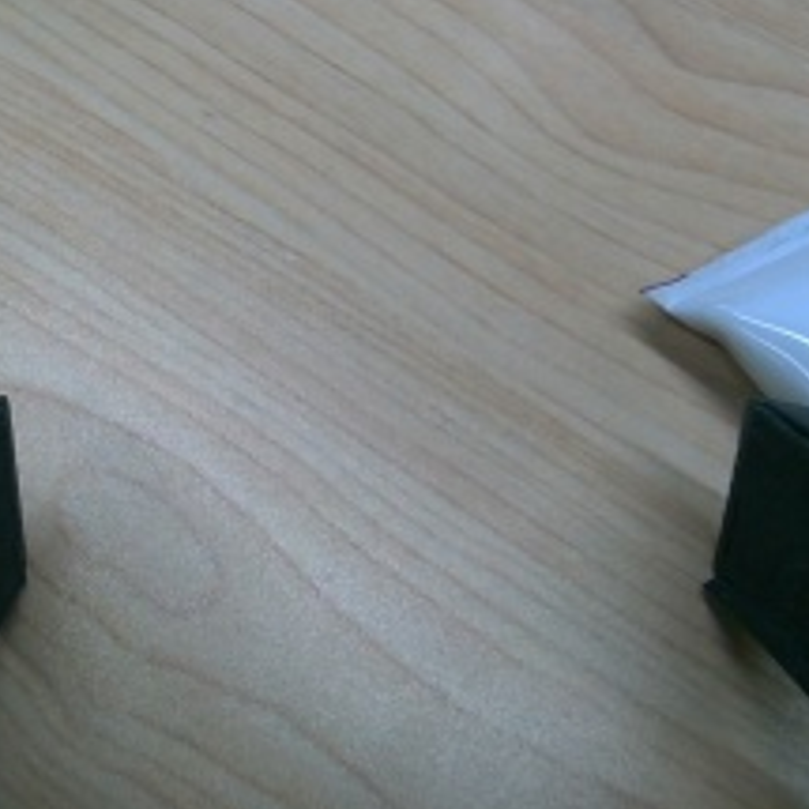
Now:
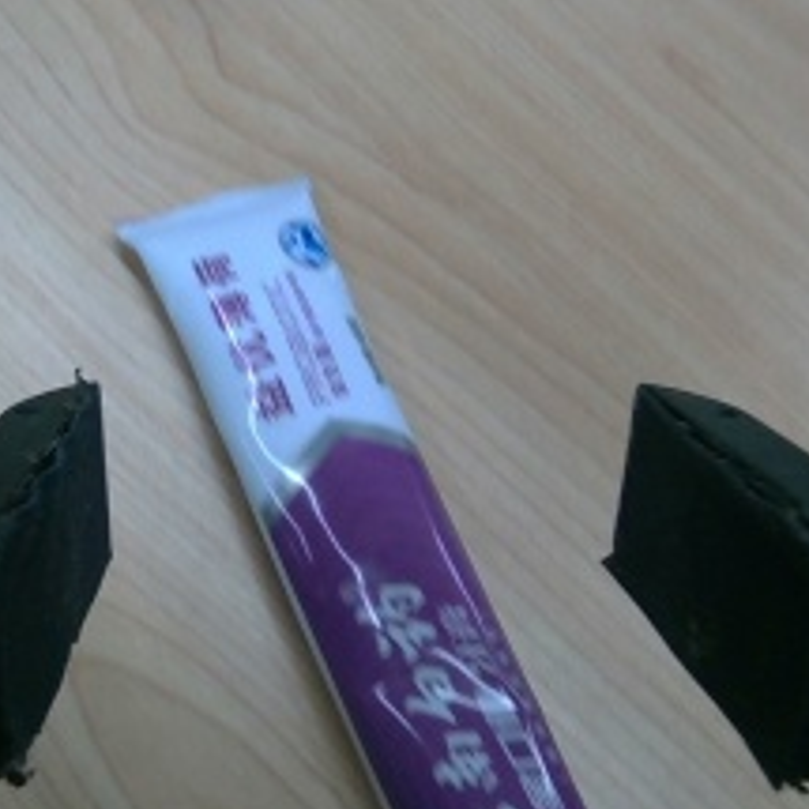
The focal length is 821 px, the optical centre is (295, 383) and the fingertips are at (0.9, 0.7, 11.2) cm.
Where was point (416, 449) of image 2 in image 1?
out of view
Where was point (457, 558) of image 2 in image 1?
out of view
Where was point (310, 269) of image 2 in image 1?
out of view
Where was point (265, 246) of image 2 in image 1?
out of view
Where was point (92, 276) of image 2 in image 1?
[617, 378]
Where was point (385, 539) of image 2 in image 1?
out of view
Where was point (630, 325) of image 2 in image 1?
out of view
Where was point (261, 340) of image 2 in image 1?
out of view
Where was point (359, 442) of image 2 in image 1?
out of view
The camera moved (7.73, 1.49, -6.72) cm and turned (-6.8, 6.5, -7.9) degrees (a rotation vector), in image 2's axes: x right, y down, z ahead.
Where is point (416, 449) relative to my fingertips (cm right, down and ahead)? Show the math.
Match in image 1: out of view, so can't triangulate
Estimated depth ~ 16.6 cm
Right of the camera = (x - centre x) * depth / focal length = (416 - 295) * 16.6 / 821 = 2.4 cm
Down from the camera = (y - centre y) * depth / focal length = (449 - 383) * 16.6 / 821 = 1.3 cm
Offset = (right, down, depth) - fingertips = (2.4, 1.3, 16.6) - (0.9, 0.7, 11.2) = (1.5, 0.6, 5.4) cm
Between the fingers? no
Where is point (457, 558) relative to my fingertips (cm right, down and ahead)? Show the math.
Match in image 1: out of view, so can't triangulate
Estimated depth ~ 15.3 cm
Right of the camera = (x - centre x) * depth / focal length = (457 - 295) * 15.3 / 821 = 3.0 cm
Down from the camera = (y - centre y) * depth / focal length = (558 - 383) * 15.3 / 821 = 3.3 cm
Offset = (right, down, depth) - fingertips = (3.0, 3.3, 15.3) - (0.9, 0.7, 11.2) = (2.1, 2.6, 4.1) cm
Between the fingers? no
